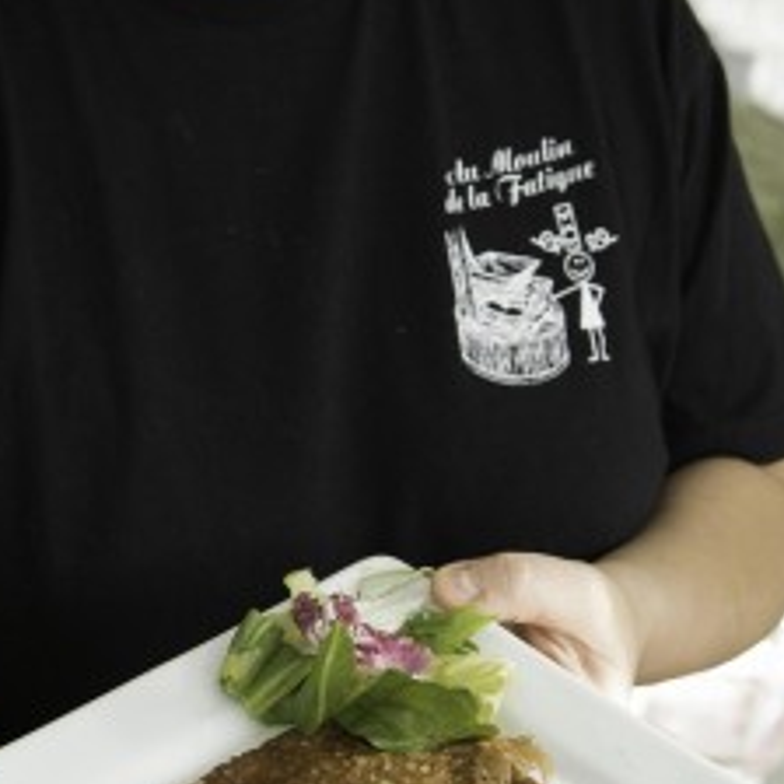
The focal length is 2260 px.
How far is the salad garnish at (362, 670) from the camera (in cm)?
158.1
